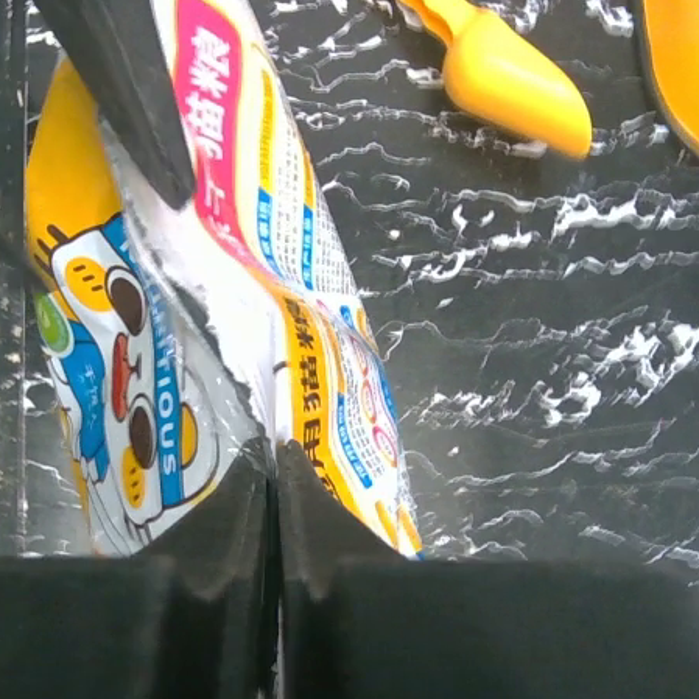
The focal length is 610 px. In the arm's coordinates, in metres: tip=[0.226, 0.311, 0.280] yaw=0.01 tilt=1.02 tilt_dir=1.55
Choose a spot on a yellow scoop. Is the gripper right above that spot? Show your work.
Yellow scoop: at (497, 63)
Spot straight below the gripper: (259, 463)
Offset right in the picture ≈ 0.149 m
Offset up in the picture ≈ 0.252 m
Picture right, in the arm's axes = (cos(yaw), sin(yaw)) = (cos(0.01), sin(0.01)) = (1.000, 0.010)
Picture up, in the arm's axes = (-sin(yaw), cos(yaw)) = (-0.010, 1.000)
Move = offset right * picture right + offset up * picture up = 0.149 * (1.000, 0.010) + 0.252 * (-0.010, 1.000) = (0.146, 0.253) m
New position = tip + move = (0.226, 0.311) + (0.146, 0.253) = (0.372, 0.564) m
Distance to move = sqrt(0.146^2 + 0.253^2) = 0.292 m
Lined up (within 0.02 m)? 0.292 >= 0.02, so no
